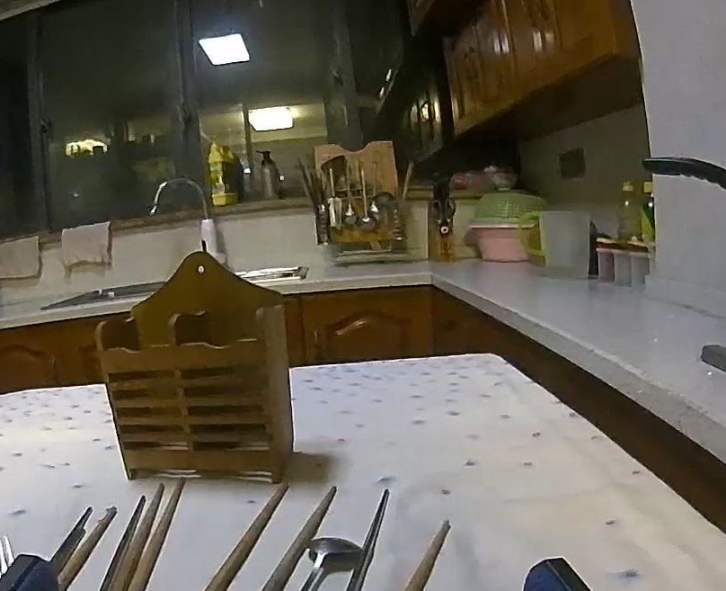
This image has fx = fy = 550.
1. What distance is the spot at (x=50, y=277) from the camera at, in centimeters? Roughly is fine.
approx. 187 cm
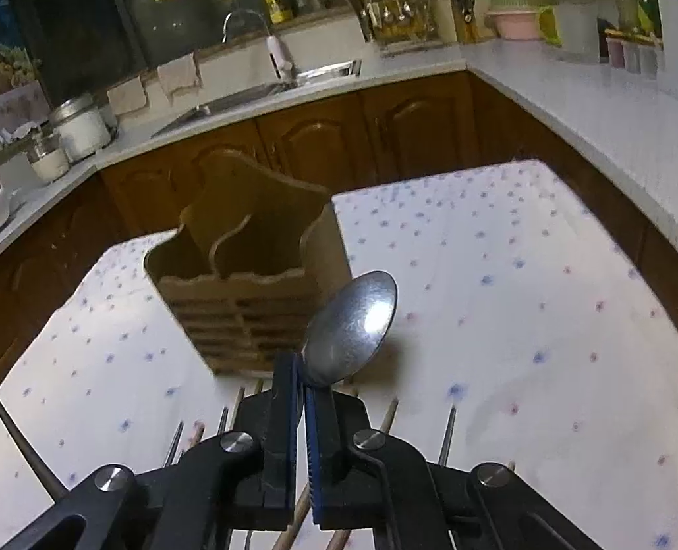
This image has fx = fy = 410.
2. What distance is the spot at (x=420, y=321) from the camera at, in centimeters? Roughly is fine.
approx. 36 cm
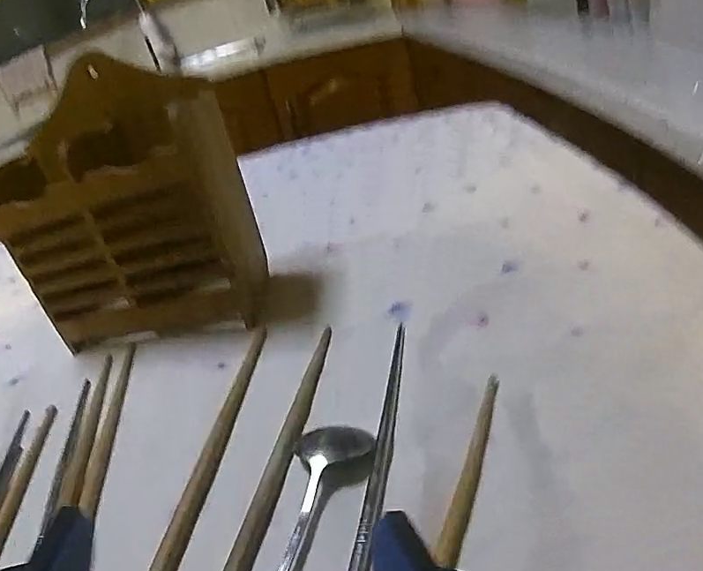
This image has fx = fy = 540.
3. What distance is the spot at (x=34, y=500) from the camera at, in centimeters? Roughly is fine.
approx. 22 cm
